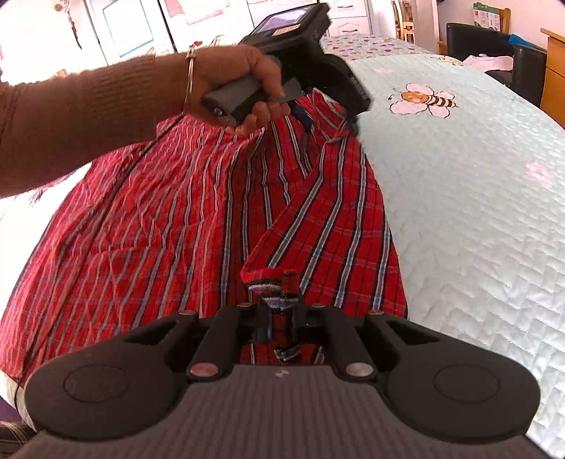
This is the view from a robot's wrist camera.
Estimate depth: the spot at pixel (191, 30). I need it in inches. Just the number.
60.8

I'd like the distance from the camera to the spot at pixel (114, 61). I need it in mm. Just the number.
1602

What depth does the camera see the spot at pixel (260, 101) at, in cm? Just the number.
21.8

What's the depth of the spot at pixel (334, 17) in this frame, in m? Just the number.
1.505

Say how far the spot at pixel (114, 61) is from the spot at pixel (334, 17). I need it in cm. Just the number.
197.2

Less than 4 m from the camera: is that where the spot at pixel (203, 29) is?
Yep.

